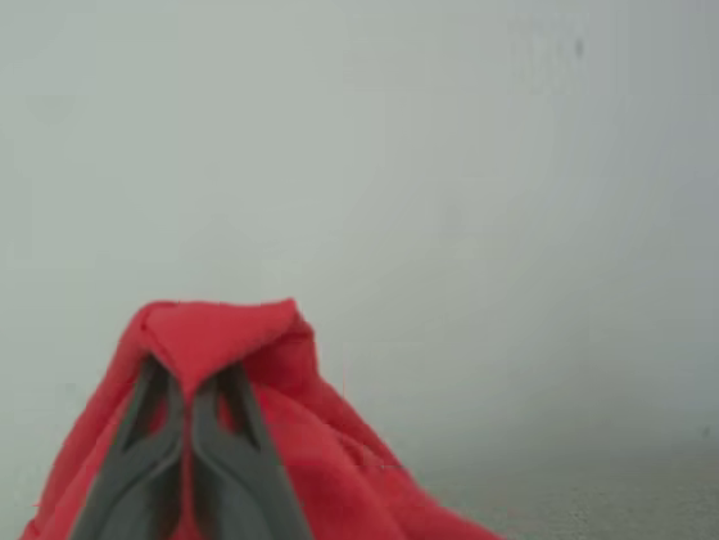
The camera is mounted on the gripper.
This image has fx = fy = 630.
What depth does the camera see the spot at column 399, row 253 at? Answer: About 46.3 cm from the camera.
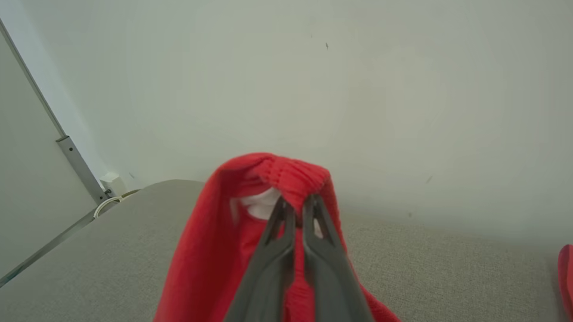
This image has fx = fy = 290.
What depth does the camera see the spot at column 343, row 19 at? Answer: About 45.5 cm from the camera.
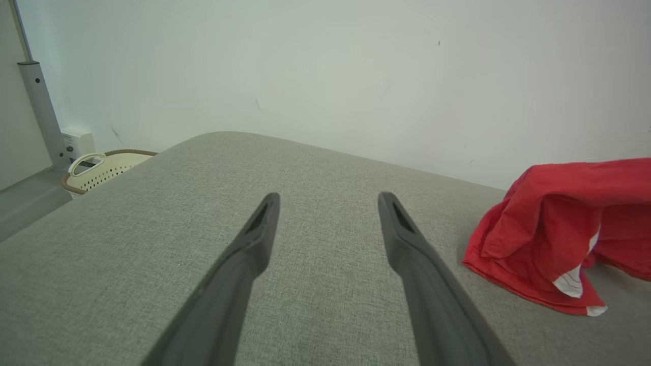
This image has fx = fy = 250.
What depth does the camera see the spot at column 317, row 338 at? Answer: About 17.3 cm from the camera.
